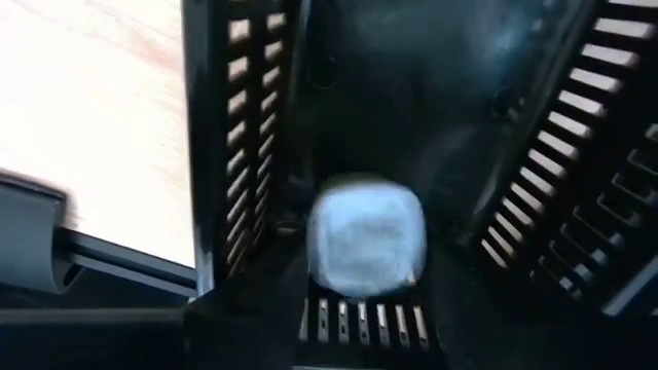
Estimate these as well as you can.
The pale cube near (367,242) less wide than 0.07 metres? yes
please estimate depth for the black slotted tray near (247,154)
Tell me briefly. 0.092 metres, roughly.
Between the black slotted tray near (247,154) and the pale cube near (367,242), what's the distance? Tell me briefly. About 0.042 metres.
